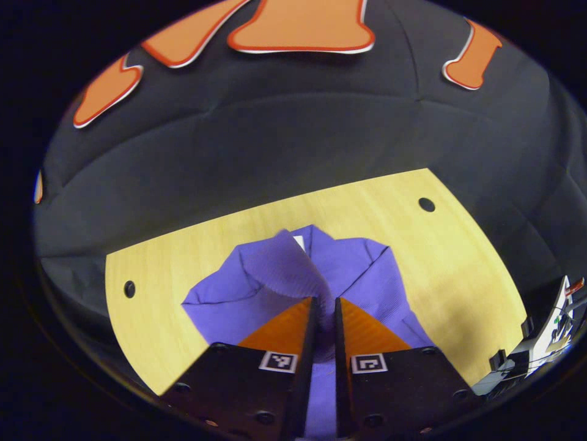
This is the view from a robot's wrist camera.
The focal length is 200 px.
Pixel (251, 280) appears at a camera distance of 40.5 centimetres.
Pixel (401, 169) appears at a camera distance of 53.4 centimetres.
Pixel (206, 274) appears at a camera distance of 43.0 centimetres.
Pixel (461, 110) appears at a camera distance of 26.1 centimetres.
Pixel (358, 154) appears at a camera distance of 39.6 centimetres.
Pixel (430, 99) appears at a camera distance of 23.5 centimetres.
